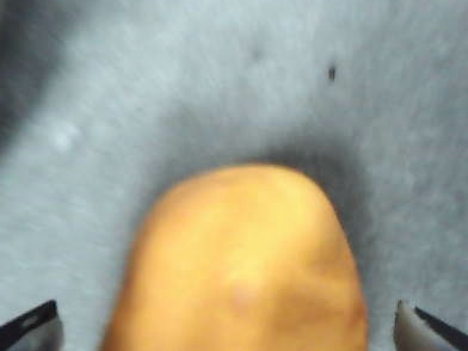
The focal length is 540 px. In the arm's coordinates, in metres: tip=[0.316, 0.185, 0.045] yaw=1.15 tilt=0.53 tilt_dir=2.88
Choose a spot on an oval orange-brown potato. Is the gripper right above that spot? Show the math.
Oval orange-brown potato: pixel (234, 346)
Where the gripper would land: (228, 315)
Error right in the picture: about 0.003 m
Error up in the picture: about -0.005 m
Picture right, in the arm's axes = (cos(yaw), sin(yaw)) = (cos(1.15), sin(1.15)) = (0.408, 0.913)
Picture up, in the arm's axes = (-sin(yaw), cos(yaw)) = (-0.913, 0.408)
Move = error right * picture right + error up * picture up = 0.003 * (0.408, 0.913) + (-0.005) * (-0.913, 0.408) = (0.006, 0.001) m
Goal = tip + move = (0.316, 0.185) + (0.006, 0.001) = (0.322, 0.186) m
Distance to move = sqrt(0.006^2 + 0.001^2) = 0.006 m
Lined up (within 0.02 m)? 0.006 < 0.02, so yes
